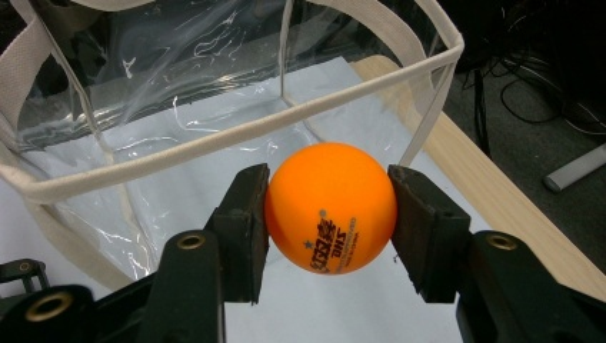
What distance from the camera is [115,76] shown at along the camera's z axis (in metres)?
0.28

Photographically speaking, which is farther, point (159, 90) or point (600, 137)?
point (600, 137)

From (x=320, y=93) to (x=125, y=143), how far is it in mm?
263

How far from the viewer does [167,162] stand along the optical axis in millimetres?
124

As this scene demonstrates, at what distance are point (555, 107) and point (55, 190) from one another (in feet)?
6.05

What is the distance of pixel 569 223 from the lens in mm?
1123

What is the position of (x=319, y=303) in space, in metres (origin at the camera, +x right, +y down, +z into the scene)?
(0.016, 0.129, 0.300)

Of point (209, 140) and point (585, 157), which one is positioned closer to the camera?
point (209, 140)

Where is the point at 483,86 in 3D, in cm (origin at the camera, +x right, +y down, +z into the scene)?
(85.8, -40.0, 146.1)

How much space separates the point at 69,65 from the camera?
25.1 centimetres

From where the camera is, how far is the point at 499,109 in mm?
1390

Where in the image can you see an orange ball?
[329,207]

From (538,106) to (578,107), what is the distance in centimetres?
17.4

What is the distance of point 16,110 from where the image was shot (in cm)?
19.8

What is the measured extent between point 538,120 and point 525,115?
0.191 ft

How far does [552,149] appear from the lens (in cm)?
129.4

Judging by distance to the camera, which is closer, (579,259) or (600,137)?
(579,259)

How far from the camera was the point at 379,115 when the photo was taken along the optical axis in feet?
1.43
